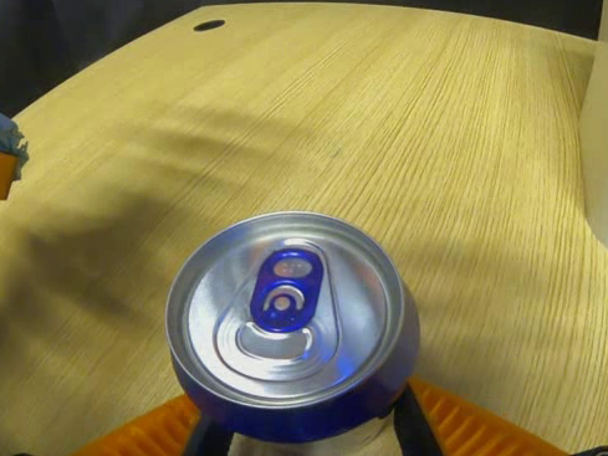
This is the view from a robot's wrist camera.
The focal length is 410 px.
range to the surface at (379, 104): 325 mm.
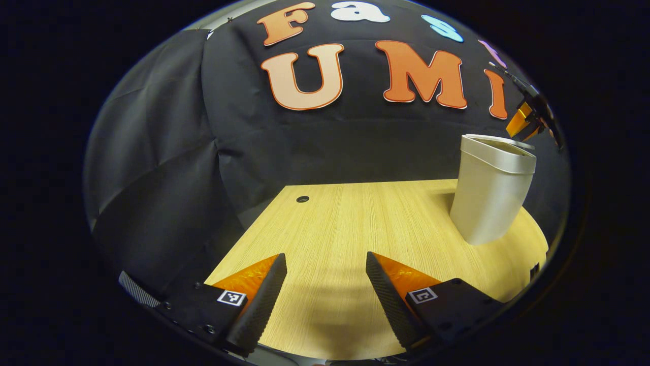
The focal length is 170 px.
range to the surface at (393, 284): 80 mm.
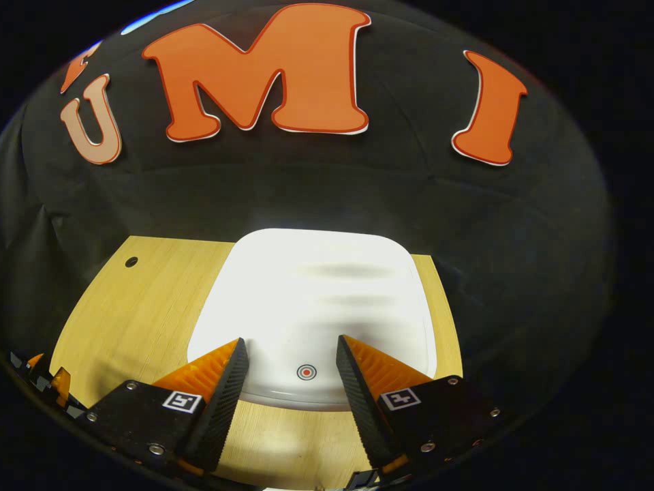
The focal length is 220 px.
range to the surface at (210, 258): 523 mm.
